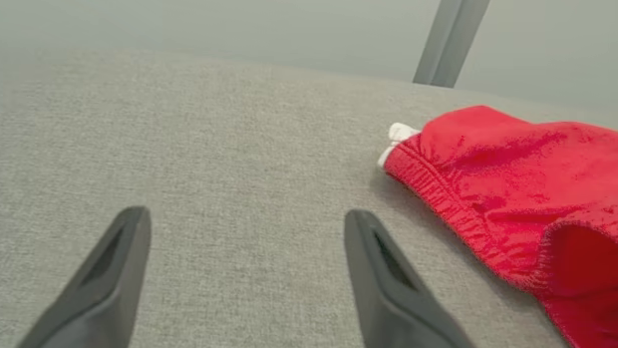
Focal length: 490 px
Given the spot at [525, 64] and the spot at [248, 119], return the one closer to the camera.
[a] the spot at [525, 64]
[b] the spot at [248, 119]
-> b
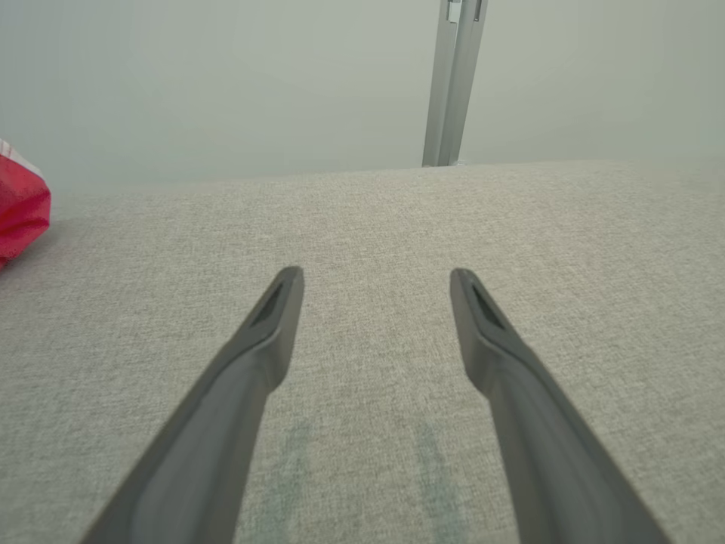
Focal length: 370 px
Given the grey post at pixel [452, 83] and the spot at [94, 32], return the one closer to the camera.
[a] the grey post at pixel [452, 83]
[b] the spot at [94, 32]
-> b
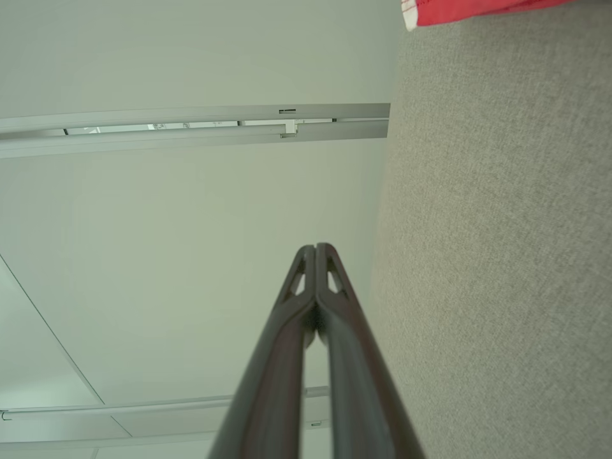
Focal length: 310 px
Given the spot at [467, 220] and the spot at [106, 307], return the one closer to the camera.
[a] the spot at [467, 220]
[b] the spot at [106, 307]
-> a
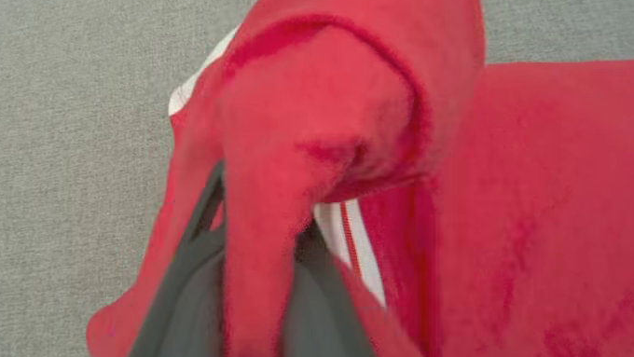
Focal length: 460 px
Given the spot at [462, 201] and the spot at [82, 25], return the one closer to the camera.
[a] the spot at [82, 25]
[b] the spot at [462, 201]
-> b
